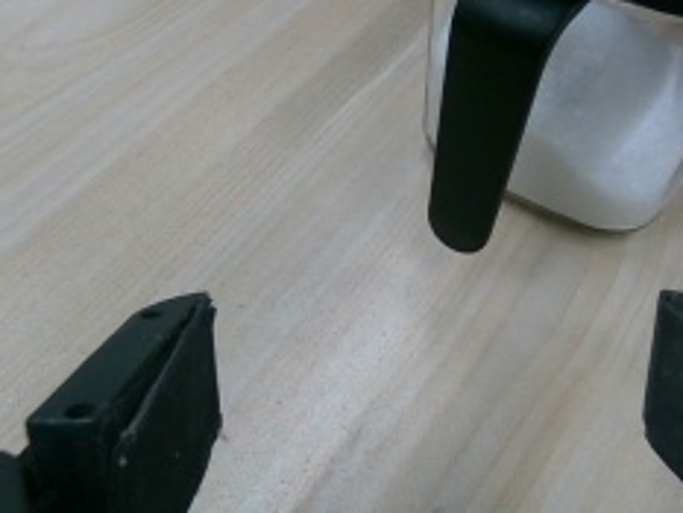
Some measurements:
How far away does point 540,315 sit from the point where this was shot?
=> about 15.6 centimetres
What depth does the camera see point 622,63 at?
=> about 13.0 centimetres
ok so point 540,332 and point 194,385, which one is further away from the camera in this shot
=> point 540,332
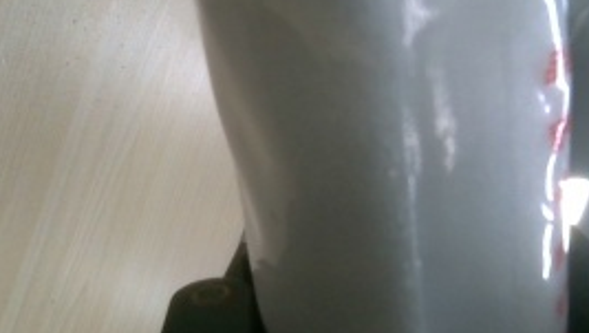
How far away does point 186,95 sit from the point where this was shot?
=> about 35.3 centimetres
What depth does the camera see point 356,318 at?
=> about 6.1 centimetres
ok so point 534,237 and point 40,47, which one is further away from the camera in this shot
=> point 40,47
